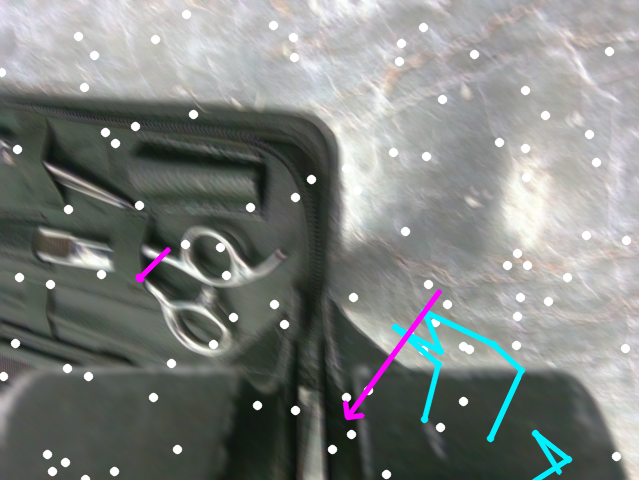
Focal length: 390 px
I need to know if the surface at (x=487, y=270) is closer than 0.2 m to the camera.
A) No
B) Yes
B)
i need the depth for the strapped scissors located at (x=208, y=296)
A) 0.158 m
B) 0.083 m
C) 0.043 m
A)
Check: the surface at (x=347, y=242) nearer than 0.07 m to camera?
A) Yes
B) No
B)
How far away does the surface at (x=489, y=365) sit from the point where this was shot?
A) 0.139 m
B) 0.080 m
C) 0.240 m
A)
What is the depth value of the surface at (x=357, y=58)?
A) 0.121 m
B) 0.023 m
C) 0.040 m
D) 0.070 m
A)
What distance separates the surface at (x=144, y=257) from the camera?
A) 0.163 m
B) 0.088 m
A)
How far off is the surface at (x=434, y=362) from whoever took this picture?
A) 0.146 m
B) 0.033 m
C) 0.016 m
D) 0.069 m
A)
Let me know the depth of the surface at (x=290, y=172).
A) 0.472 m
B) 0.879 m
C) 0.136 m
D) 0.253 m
C)
